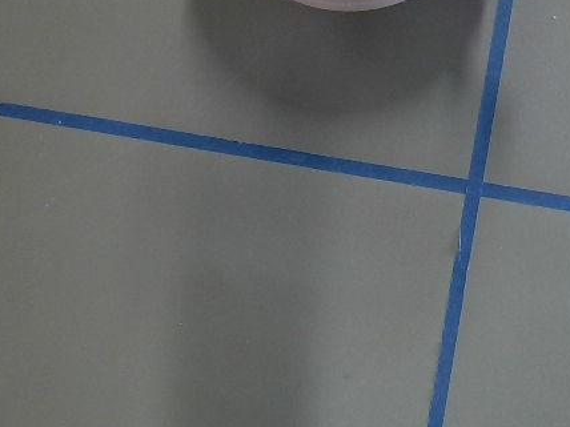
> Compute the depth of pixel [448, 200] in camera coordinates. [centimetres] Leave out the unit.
40.7
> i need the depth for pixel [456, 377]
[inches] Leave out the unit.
15.7
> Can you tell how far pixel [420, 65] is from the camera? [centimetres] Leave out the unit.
41.6
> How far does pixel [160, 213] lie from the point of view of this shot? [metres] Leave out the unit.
0.429
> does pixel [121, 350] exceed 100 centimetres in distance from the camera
no
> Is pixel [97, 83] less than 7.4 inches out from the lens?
no
